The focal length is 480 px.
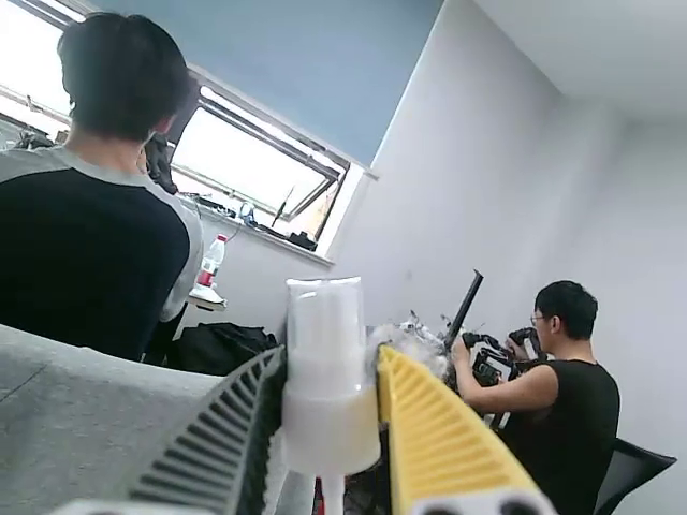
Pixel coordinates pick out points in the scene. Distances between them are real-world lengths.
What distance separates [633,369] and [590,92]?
5.374 ft

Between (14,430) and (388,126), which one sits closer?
(14,430)

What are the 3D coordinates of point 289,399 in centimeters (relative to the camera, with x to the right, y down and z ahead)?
(-1.3, 3.4, 11.6)

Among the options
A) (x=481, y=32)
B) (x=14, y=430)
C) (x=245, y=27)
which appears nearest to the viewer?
(x=14, y=430)

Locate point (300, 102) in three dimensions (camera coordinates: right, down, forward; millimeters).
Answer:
(-204, -722, 2220)

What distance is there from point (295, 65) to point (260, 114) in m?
0.264

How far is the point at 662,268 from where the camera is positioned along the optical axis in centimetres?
263.6

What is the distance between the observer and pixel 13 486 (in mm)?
444

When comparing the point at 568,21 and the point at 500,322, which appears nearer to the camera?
the point at 568,21

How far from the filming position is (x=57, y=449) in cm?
45.0

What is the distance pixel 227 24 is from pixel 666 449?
2.771 meters

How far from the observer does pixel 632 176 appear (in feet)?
9.677

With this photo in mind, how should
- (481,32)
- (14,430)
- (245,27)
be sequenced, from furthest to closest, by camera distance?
(481,32) > (245,27) > (14,430)

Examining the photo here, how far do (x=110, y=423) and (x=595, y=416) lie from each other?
1.248 metres

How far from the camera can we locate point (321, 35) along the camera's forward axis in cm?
217.7

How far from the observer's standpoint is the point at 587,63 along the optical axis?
2.694 metres

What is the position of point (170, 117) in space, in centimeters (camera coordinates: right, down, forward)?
(-29.4, -24.1, 82.0)

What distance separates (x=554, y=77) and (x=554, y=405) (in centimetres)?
233.9

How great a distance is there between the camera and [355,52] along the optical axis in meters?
2.272

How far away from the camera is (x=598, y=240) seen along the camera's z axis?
9.810ft

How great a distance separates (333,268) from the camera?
2760mm

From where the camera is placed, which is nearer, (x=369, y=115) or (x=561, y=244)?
(x=369, y=115)

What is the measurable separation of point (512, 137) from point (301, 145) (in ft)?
4.654
